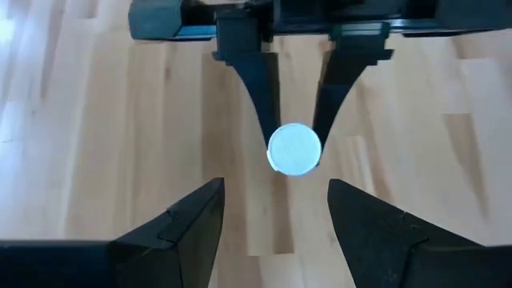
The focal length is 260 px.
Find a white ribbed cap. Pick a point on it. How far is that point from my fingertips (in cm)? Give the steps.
Where the fingertips would meet: at (281, 191), depth ≈ 11.0 cm
White ribbed cap: at (294, 152), depth ≈ 12.2 cm
Forward = object depth − fingertip depth = 12.2 − 11.0 = 1.2 cm
Right of the fingertips ≈ 0.7 cm
Down from the fingertips ≈ -1.6 cm
Straight-line distance = √(forward² + right² + down²) = √(1.2² + 0.7² + (-1.6)²) = 2.1 cm
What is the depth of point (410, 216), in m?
0.07
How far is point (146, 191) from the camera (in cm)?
26.0
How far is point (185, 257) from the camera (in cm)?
6.0
